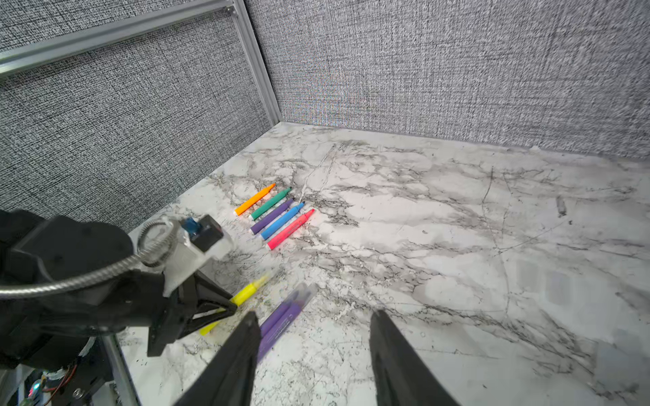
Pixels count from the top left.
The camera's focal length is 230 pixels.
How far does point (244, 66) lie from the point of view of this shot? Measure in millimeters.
824 mm
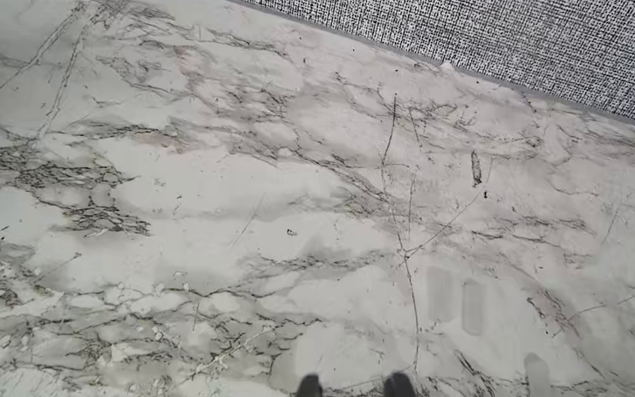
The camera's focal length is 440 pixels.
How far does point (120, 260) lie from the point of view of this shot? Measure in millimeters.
354 mm
